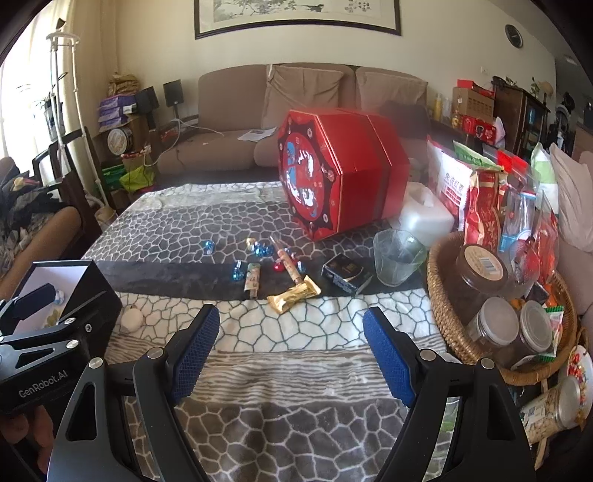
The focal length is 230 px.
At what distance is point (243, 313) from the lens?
0.344 m

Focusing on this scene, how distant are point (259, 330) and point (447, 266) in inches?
13.19

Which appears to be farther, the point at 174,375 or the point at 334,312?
the point at 334,312

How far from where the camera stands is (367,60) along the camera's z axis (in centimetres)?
128.5

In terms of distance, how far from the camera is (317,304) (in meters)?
0.355

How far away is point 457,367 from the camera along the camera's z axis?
6.2cm

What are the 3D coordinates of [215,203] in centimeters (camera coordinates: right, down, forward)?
(-21.9, -12.3, 62.6)

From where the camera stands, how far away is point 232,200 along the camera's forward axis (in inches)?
24.85

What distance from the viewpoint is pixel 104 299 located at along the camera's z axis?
0.959 feet

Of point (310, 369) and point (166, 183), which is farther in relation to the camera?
point (166, 183)

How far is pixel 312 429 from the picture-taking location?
0.676ft

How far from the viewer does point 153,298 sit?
1.195ft

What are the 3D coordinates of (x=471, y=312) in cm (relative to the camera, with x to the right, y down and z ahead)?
(28.3, 10.5, 26.4)

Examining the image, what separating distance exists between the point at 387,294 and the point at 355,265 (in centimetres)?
7.7

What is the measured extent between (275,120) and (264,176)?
20.06 inches

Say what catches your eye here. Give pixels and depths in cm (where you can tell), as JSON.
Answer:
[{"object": "gold wrapped bar", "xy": [293, 297], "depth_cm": 35.1}, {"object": "glass cup", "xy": [398, 256]}, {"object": "red octagonal tin", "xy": [334, 174], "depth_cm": 32.1}, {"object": "small dark packet", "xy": [345, 274], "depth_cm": 36.4}, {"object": "long patterned stick", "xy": [287, 265], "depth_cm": 40.1}]

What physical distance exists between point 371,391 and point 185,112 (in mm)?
2137

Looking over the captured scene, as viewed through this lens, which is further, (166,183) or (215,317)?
(166,183)
